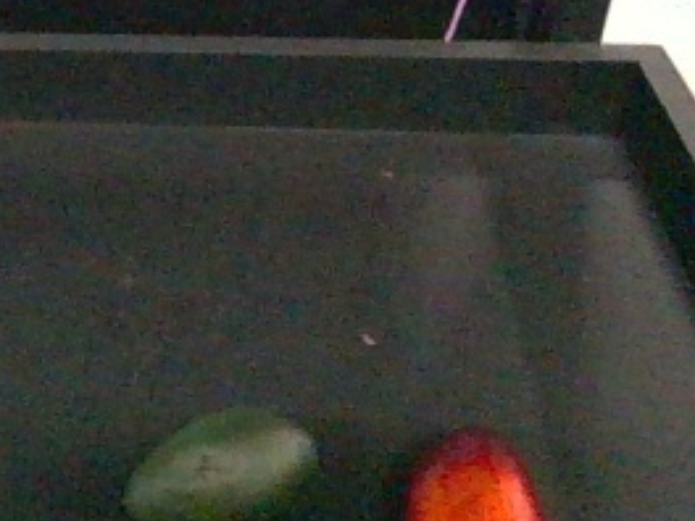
<question>Under 60 inches from the camera, pixel (88, 269)?</question>
<answer>yes</answer>
<question>Is the camera closer to pixel (343, 222) than to pixel (53, 340)?</question>
<answer>no</answer>
<question>Range to pixel (109, 251)? Roughly is fine.</question>
<answer>about 28 inches</answer>
